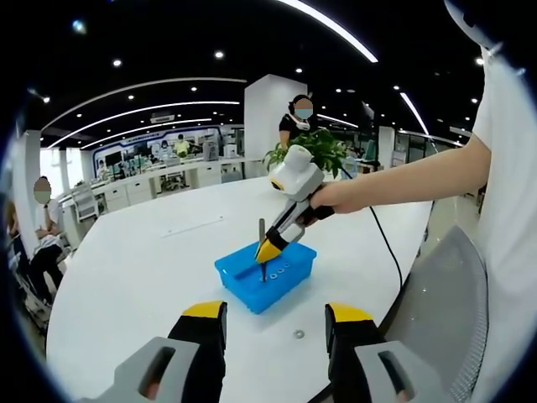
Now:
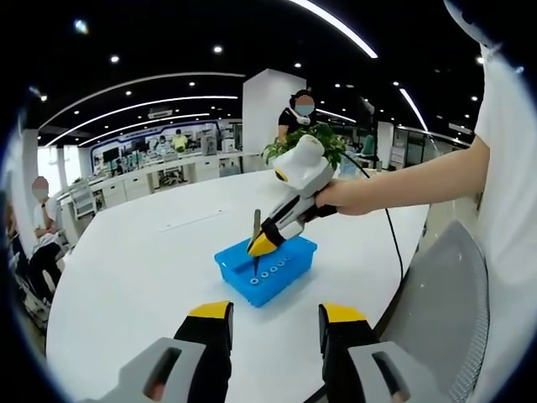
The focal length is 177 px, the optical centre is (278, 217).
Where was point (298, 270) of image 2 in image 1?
[297, 277]
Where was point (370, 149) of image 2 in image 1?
[371, 154]
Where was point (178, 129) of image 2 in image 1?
[180, 134]
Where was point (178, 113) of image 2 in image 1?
[180, 118]
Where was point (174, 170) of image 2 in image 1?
[177, 175]
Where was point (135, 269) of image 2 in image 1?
[136, 273]
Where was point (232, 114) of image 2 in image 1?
[234, 120]
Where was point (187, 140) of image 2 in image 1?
[189, 145]
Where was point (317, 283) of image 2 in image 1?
[317, 290]
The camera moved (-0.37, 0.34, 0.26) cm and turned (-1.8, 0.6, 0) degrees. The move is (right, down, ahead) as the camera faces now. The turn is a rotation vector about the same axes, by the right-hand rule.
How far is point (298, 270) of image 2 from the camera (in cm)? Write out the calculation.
Match in image 1: (297, 277)
Lens distortion: small
Corrected for the turn = (297, 277) rotated by (1.8, -0.6, 0) degrees = (295, 271)
Shift in x = 295 − 298 = -3 px, too small to triangulate
Depth by eye ≈ 32.4 cm
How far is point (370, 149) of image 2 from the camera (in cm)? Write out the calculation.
Match in image 1: (371, 154)
Lens distortion: too large to triangulate
Depth by eye ≈ 173.9 cm
